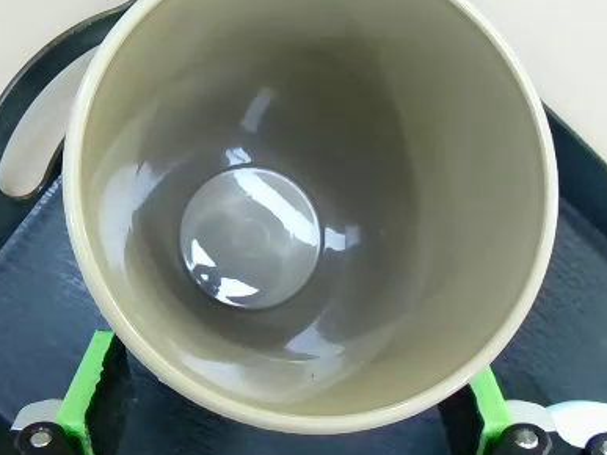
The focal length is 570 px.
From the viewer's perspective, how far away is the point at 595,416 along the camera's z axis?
0.264 metres

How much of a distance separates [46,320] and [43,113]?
0.314ft

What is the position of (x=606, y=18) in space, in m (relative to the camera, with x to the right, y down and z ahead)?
(0.193, -0.128, 0.307)

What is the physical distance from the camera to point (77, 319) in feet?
0.778

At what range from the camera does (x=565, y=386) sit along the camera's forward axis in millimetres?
277

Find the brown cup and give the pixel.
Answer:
(309, 181)

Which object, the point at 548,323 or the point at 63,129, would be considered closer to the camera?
the point at 63,129

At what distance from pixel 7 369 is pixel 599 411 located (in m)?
0.296

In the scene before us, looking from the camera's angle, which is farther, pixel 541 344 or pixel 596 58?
pixel 596 58

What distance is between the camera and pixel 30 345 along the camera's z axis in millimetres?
232

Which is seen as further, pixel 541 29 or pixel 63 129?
pixel 541 29

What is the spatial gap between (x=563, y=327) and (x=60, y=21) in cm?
30.1

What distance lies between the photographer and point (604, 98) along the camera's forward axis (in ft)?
0.984

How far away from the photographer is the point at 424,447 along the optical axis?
0.855 ft

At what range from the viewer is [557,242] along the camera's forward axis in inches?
11.18

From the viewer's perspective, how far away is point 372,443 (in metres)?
0.256

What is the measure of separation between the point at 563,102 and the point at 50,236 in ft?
0.906

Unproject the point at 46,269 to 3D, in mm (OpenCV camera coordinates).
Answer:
(-114, 20, 236)
